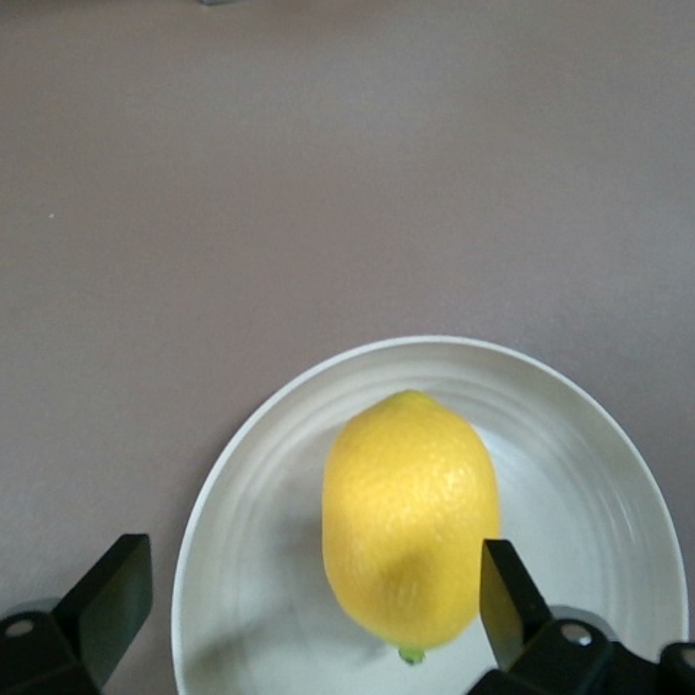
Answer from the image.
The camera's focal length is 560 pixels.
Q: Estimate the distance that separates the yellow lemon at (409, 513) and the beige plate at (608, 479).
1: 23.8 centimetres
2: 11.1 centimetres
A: 2
